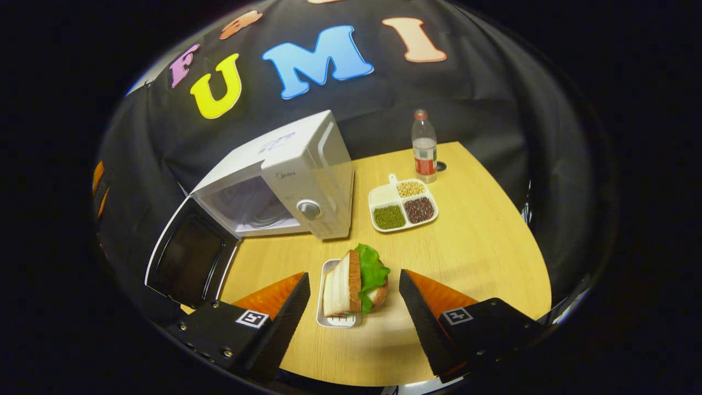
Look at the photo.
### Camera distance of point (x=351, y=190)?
47.7 cm

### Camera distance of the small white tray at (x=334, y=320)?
24.0 cm

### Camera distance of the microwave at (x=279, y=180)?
26.4 cm

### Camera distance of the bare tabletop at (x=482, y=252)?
25.5 cm

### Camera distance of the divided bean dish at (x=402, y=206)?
39.0 cm

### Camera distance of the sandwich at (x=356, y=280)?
20.7 cm

